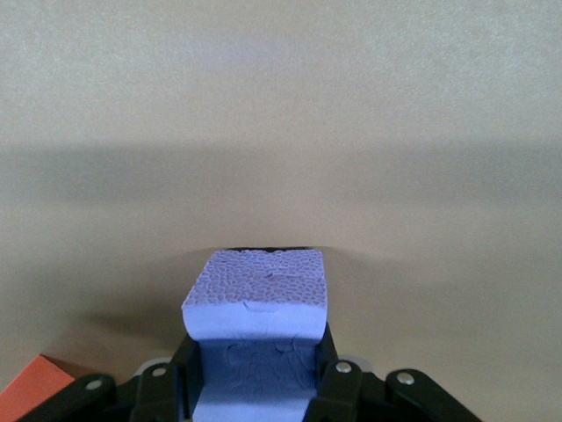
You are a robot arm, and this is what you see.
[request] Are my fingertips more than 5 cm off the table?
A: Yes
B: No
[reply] B
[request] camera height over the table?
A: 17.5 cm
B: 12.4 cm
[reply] A
